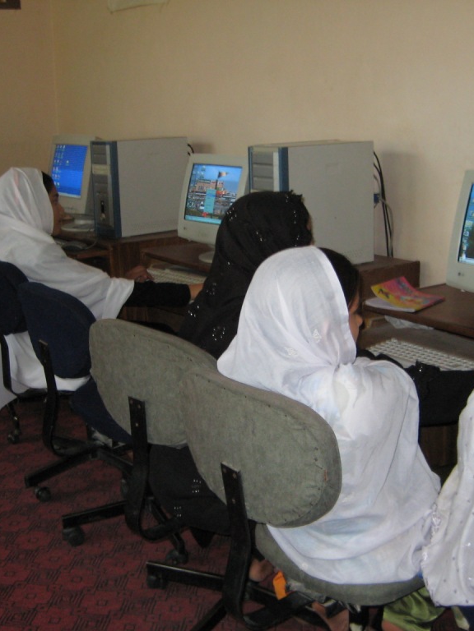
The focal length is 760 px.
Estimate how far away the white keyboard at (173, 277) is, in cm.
301.4
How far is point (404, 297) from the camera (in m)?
2.340
